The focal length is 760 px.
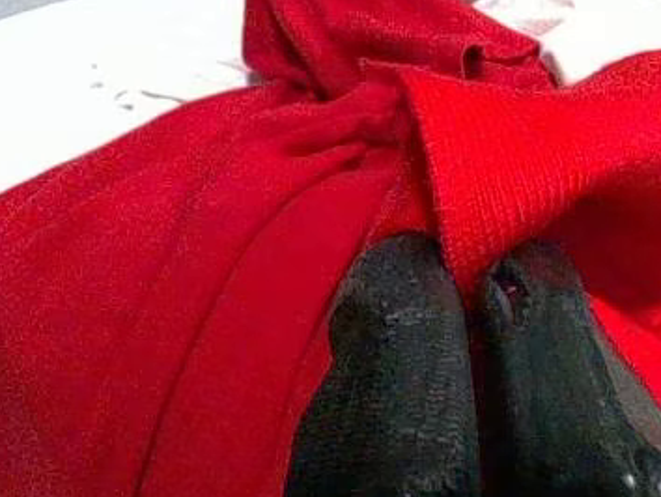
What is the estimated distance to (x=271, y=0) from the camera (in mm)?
338

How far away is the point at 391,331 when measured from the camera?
0.223 ft

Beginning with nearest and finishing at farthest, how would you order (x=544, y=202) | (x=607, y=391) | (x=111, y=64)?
(x=607, y=391) < (x=544, y=202) < (x=111, y=64)

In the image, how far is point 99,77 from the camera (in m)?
0.41

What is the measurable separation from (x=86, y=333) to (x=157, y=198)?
2.04 inches

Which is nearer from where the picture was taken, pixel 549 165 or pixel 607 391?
pixel 607 391

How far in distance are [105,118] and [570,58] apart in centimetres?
22.3

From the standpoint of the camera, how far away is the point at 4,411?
211 millimetres

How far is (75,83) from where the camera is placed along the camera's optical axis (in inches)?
15.71

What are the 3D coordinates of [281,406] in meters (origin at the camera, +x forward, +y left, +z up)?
(0.180, 0.011, -0.037)

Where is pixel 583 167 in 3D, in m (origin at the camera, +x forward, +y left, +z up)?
(0.090, -0.032, 0.010)

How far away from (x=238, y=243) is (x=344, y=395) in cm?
15.8

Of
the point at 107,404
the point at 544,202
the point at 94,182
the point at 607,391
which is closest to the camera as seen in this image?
the point at 607,391

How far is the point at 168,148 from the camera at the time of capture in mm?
284

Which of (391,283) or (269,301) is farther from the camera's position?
(269,301)

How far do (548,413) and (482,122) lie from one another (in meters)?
0.04

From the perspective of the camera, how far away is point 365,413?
0.204 ft

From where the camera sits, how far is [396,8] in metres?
0.32

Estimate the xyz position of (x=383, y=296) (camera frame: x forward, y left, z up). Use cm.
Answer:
(7.2, -0.5, -0.4)

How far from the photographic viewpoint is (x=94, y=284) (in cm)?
21.7

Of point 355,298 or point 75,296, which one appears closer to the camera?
point 355,298

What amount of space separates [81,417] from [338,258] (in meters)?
0.08

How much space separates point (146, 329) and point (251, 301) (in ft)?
0.09
